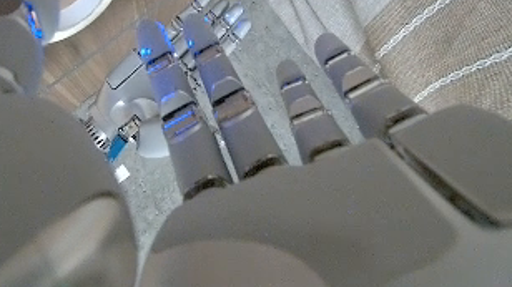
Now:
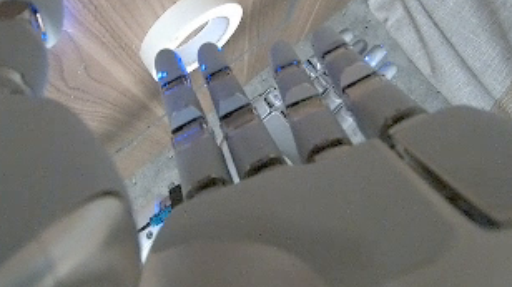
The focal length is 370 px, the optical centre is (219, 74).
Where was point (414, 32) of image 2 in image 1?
[291, 7]
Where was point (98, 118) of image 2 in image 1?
out of view
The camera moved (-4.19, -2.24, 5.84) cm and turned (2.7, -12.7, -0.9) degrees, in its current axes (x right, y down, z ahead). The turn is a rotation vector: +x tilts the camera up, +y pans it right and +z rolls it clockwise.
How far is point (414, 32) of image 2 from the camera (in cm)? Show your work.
Match in image 1: (291, 7)
Lens distortion: small, but non-square pixels can throw off triangulation
Depth by eye: about 77.0 cm
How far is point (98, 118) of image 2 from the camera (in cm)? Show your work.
Match in image 1: out of view, so can't triangulate
Depth by eye: about 43.1 cm
